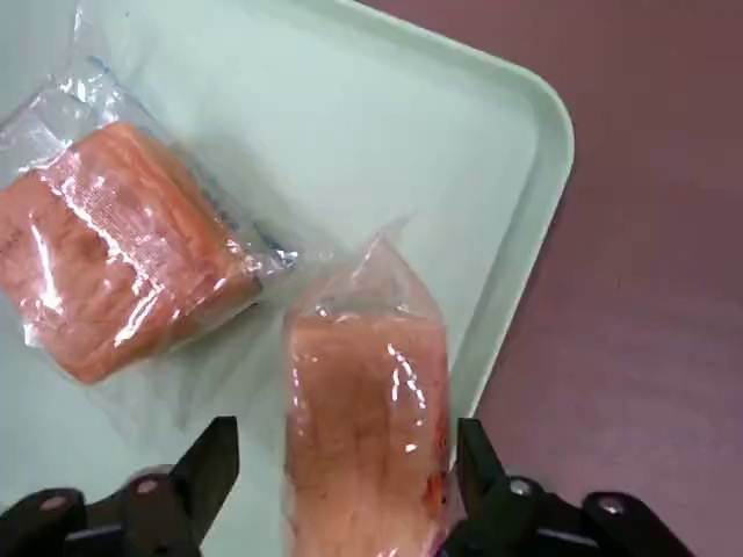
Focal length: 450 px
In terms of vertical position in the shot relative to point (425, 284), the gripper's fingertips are further down.
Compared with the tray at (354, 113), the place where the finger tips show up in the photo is lower.
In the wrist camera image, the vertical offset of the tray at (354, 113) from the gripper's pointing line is 5 inches up.
